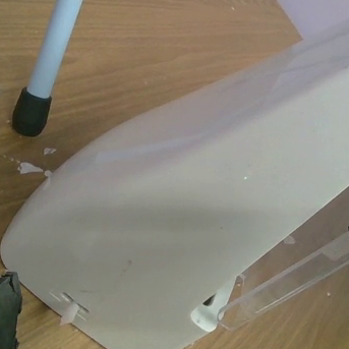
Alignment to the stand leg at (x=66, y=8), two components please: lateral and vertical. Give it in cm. left by 7.2, up by 5.1
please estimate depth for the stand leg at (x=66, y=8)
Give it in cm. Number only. 21.3
